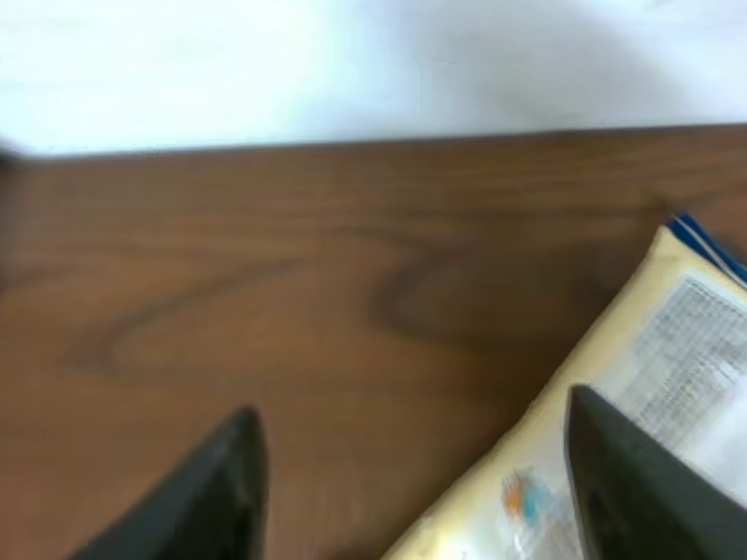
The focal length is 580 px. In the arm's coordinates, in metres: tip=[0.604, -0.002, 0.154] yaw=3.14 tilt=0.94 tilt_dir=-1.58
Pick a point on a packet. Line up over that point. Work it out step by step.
Packet: pixel (733, 379)
Spot straight below the gripper: (399, 516)
Gap right in the picture: about 0.145 m
Gap up in the picture: about 0.053 m
Picture right, in the arm's axes = (cos(yaw), sin(yaw)) = (cos(3.14), sin(3.14)) = (-1.000, 0.002)
Picture up, in the arm's axes = (-sin(yaw), cos(yaw)) = (-0.002, -1.000)
Move = gap right * picture right + gap up * picture up = 0.145 * (-1.000, 0.002) + 0.053 * (-0.002, -1.000) = (-0.145, -0.053) m
Goal = tip + move = (0.604, -0.002) + (-0.145, -0.053) = (0.459, -0.055) m
Length of the move = sqrt((-0.145)^2 + (-0.053)^2) = 0.154 m
Lined up already (within 0.02 m)? 0.154 >= 0.02, so no
